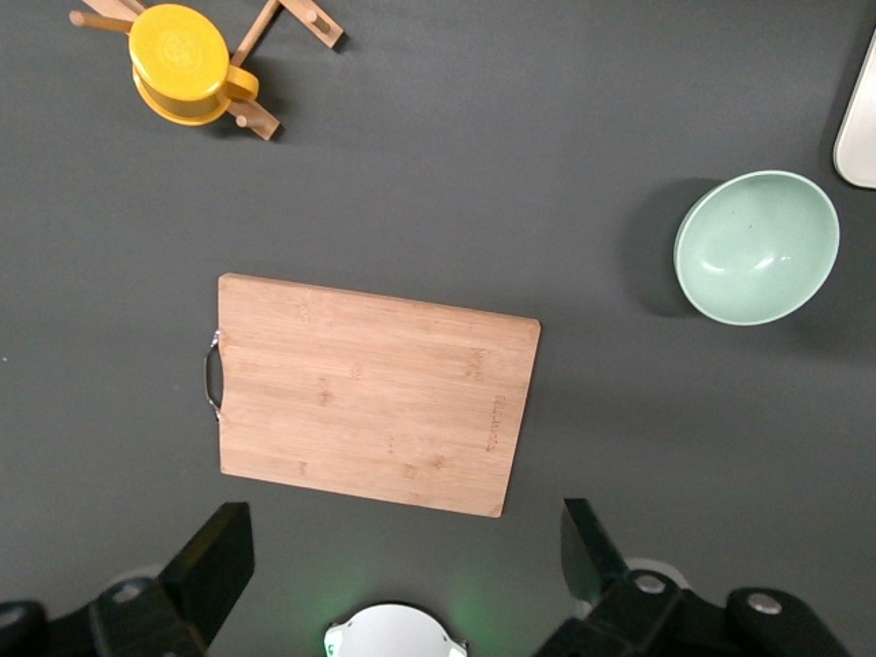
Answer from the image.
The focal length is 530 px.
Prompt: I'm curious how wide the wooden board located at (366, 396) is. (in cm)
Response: 32.4 centimeters

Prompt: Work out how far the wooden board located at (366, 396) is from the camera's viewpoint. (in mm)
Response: 568 millimeters

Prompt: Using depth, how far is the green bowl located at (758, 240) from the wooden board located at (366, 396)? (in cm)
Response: 41.5 centimeters

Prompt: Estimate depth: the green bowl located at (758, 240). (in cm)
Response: 49.3 centimeters

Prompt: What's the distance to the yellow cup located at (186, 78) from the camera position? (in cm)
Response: 39.3 centimeters

